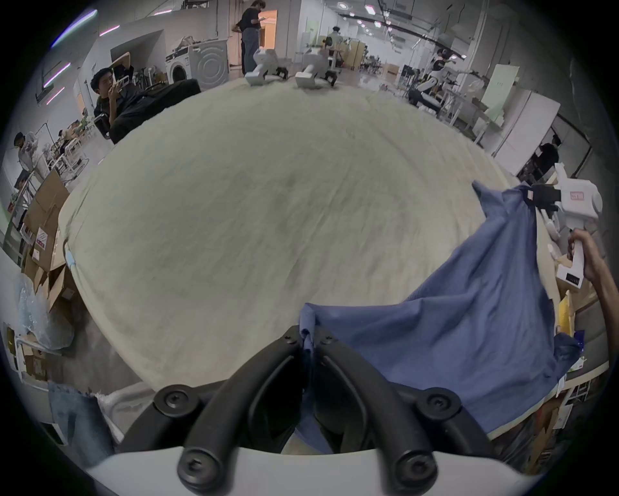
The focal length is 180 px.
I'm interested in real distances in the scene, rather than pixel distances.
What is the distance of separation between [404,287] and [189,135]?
461 mm

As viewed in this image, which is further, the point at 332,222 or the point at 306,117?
the point at 306,117

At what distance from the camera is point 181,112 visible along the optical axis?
1.208 ft

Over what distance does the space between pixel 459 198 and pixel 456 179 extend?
0.079 m

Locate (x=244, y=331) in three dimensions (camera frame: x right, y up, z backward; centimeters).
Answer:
(-5.4, -6.8, -13.6)

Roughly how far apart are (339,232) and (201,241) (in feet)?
0.485

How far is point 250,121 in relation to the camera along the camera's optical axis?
314mm

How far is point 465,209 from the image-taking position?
25.4 cm

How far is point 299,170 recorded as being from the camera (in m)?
0.237

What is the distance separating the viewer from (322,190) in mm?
221

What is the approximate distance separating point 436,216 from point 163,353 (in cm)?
36.8

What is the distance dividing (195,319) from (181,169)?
0.232m

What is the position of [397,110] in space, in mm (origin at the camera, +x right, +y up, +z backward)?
(322, 509, -499)

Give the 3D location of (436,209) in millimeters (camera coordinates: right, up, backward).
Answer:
(195, 61, -235)

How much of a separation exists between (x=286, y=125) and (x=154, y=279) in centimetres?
34.1

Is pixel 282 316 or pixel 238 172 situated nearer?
pixel 282 316

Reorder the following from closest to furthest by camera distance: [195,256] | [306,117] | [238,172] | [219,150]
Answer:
[195,256] < [238,172] < [219,150] < [306,117]

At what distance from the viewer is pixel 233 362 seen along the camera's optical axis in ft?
0.401

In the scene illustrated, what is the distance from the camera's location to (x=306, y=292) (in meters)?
0.159

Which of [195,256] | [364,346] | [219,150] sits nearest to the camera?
[364,346]

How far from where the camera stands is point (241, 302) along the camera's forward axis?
14.7 centimetres

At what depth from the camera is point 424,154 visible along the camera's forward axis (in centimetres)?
32.9

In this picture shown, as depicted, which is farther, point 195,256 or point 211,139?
point 211,139
